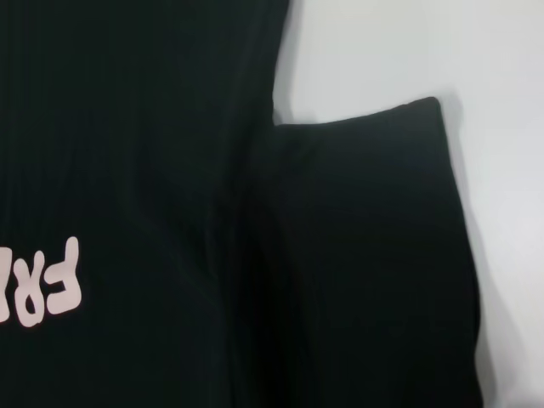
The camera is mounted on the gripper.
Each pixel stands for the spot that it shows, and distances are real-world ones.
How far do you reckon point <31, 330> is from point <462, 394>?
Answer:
27.9 cm
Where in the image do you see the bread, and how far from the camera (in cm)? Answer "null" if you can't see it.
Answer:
null
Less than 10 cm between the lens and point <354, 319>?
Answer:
no
